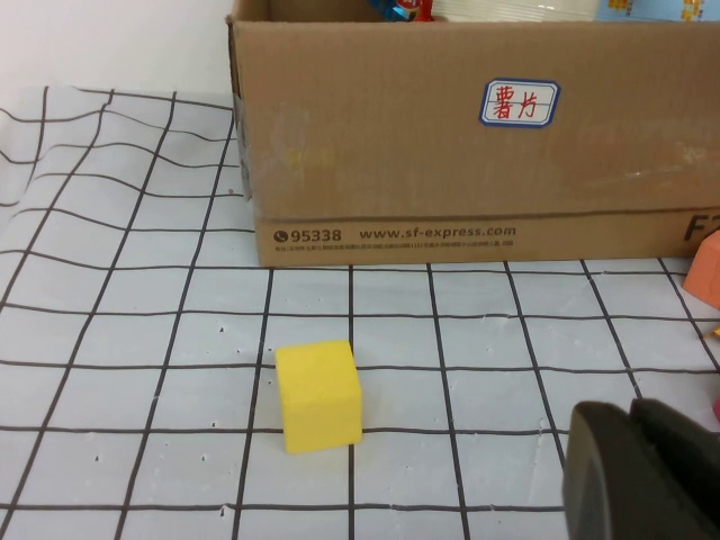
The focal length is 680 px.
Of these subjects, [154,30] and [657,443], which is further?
[154,30]

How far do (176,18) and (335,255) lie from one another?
32.1 centimetres

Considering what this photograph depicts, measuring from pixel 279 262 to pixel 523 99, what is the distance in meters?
0.199

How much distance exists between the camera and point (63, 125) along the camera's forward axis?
0.638 m

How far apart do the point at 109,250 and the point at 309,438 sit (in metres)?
0.235

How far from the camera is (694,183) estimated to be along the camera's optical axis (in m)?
0.457

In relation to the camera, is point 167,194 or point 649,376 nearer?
point 649,376

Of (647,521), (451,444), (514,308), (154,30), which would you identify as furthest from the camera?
(154,30)

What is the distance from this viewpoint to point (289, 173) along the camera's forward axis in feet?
1.411

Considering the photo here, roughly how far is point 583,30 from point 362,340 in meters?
0.221

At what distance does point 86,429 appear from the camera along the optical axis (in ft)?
1.243

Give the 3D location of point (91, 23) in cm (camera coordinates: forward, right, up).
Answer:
(64.4, -24.8, 24.1)

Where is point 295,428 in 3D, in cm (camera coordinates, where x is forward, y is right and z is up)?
(35.5, -3.2, -7.8)

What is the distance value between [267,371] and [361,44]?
198 mm

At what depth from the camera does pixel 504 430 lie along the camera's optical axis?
1.263 ft

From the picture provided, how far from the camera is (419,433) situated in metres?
0.381

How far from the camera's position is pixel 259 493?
350 mm

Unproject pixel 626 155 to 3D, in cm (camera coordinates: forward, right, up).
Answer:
(43.6, 17.2, 7.9)

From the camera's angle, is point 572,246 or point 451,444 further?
point 572,246

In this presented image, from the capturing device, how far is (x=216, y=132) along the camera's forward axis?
2.108 feet

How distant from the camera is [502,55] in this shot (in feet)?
1.249

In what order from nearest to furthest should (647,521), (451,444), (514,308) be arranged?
1. (647,521)
2. (451,444)
3. (514,308)

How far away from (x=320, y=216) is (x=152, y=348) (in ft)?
0.451
